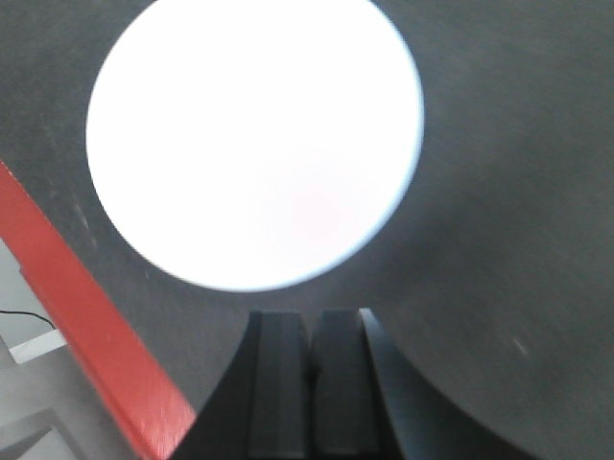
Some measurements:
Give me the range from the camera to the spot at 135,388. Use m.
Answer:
0.26
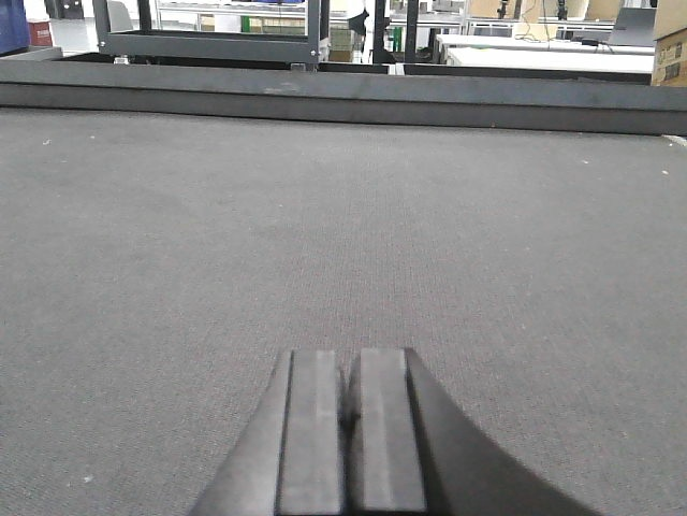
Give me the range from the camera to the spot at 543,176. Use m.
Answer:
0.68
